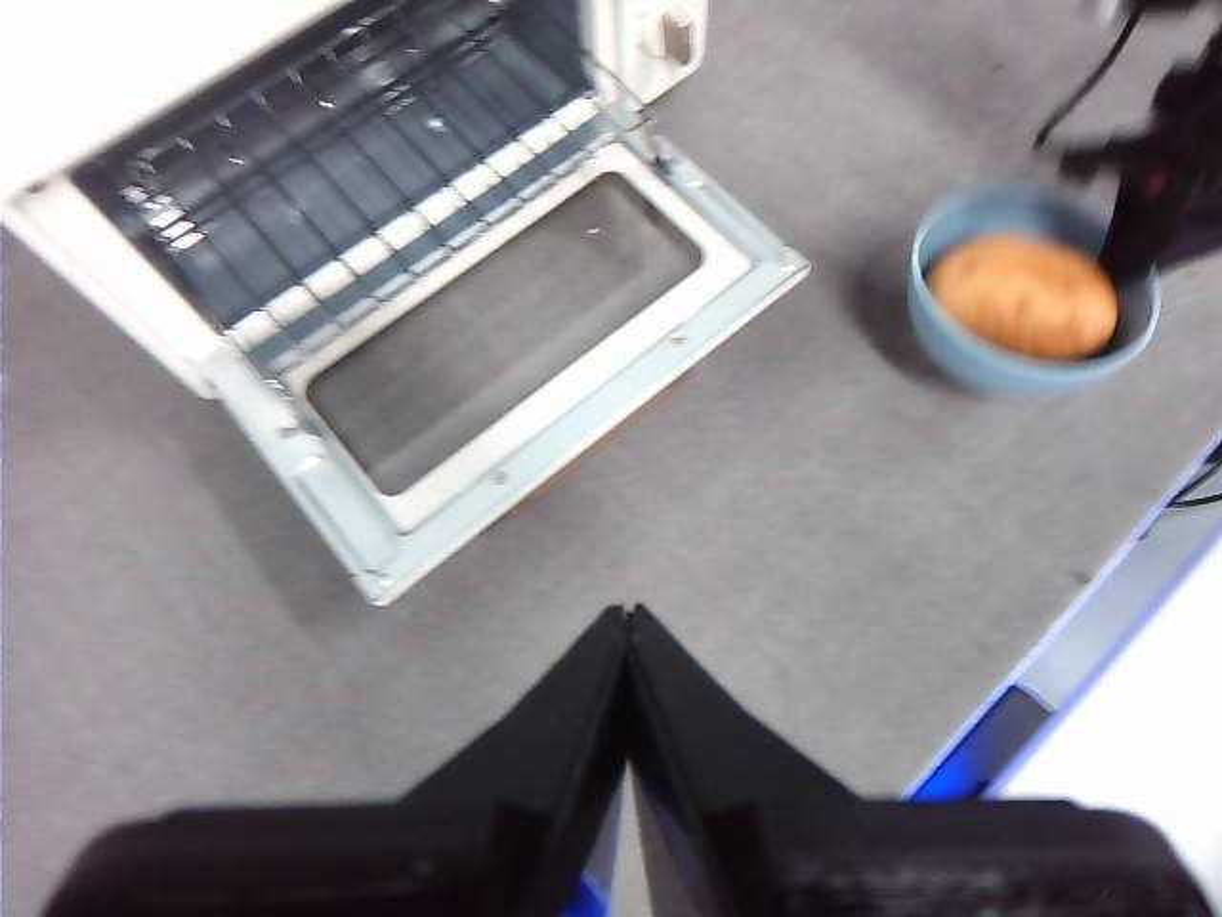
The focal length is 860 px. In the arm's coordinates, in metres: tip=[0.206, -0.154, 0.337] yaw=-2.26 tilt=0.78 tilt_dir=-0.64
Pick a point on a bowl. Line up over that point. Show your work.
Bowl: pixel (957, 346)
Spot straight below the gripper: (664, 799)
Offset right in the picture ~ 0.159 m
Offset up in the picture ~ 0.216 m
Picture right, in the arm's axes = (cos(yaw), sin(yaw)) = (cos(-2.26), sin(-2.26)) = (-0.636, -0.772)
Picture up, in the arm's axes = (-sin(yaw), cos(yaw)) = (0.772, -0.636)
Move = offset right * picture right + offset up * picture up = 0.159 * (-0.636, -0.772) + 0.216 * (0.772, -0.636) = (0.066, -0.260) m
New position = tip + move = (0.206, -0.154) + (0.066, -0.260) = (0.272, -0.414) m
Length of the move = sqrt(0.066**2 + (-0.260)**2) = 0.268 m
Lined up before moving (within 0.02 m)? 0.268 >= 0.02, so no
